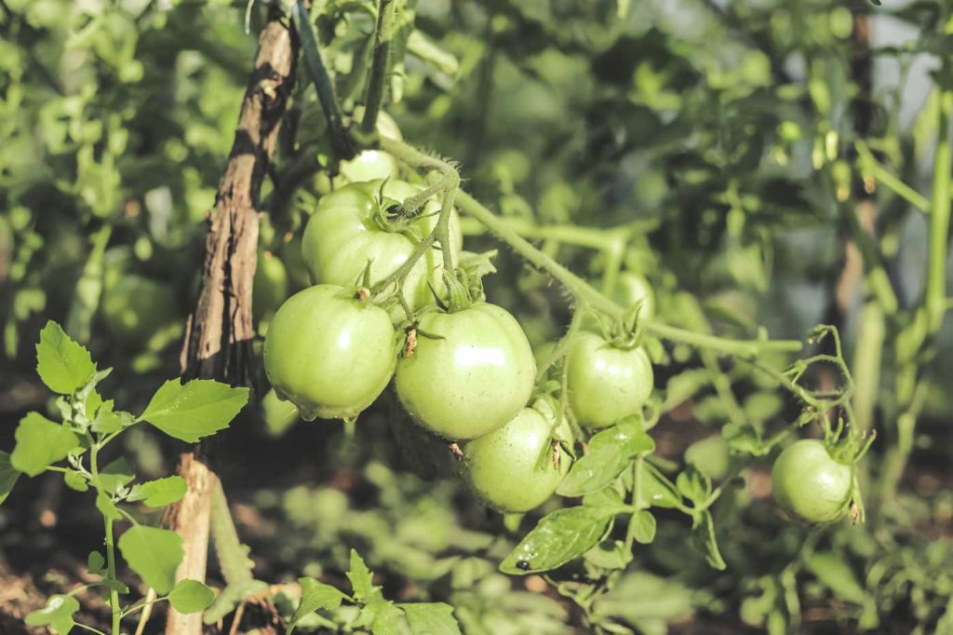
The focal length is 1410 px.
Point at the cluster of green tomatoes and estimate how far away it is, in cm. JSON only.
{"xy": [436, 347], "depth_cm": 60.7}
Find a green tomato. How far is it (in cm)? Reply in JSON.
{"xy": [371, 241], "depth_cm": 63.7}
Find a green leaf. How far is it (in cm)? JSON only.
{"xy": [558, 540], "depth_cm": 68.1}
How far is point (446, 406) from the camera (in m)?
0.606
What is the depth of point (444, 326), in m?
0.611
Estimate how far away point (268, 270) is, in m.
0.766
